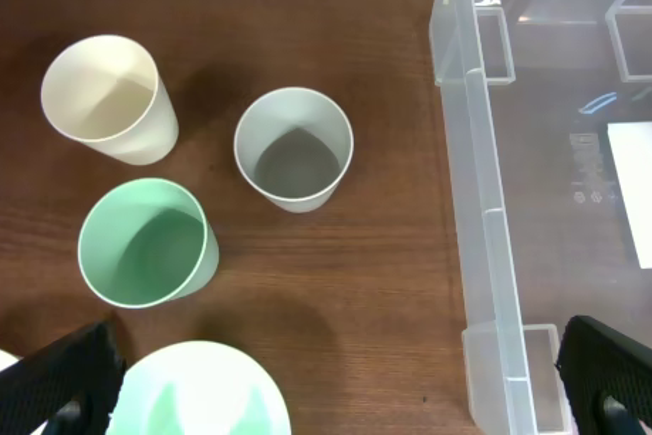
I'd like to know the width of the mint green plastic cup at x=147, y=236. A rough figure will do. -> 93 millimeters.
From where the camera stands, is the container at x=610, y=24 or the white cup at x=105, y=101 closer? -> The white cup.
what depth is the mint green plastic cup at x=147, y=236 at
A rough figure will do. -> 342 millimeters.
